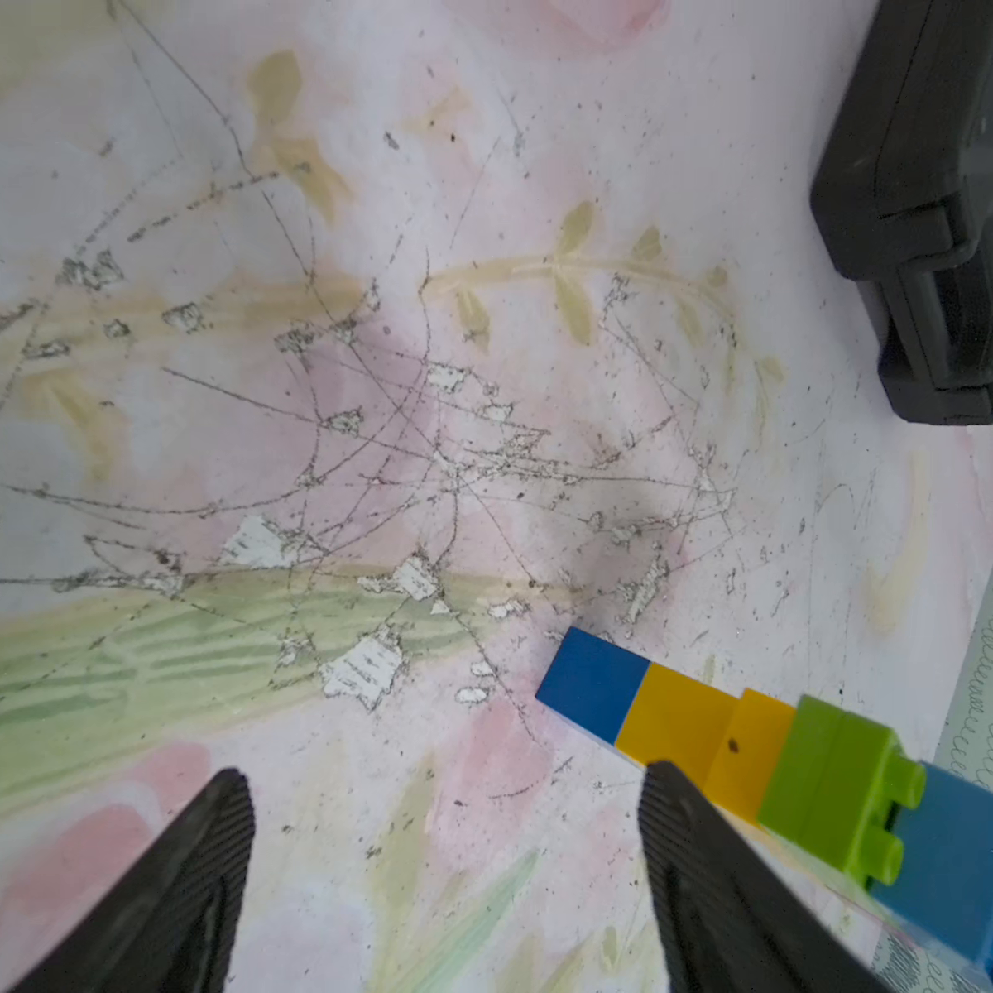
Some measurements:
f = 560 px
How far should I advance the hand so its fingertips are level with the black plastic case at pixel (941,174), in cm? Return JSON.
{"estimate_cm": 23.9}
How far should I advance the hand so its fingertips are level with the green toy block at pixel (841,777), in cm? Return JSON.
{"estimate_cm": 2.2}
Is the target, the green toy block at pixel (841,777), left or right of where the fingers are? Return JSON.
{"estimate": "right"}
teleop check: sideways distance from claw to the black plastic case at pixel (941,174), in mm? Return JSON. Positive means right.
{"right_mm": 238}
